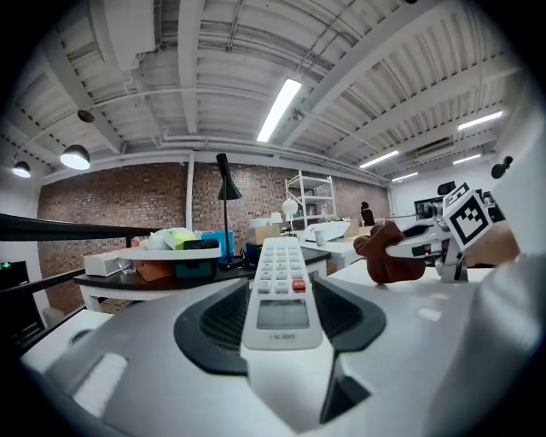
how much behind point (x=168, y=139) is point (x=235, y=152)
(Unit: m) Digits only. 0.96
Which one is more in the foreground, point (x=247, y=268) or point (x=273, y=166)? point (x=247, y=268)
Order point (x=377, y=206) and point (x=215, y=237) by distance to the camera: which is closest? point (x=215, y=237)
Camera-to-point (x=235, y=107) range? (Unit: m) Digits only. 1.83
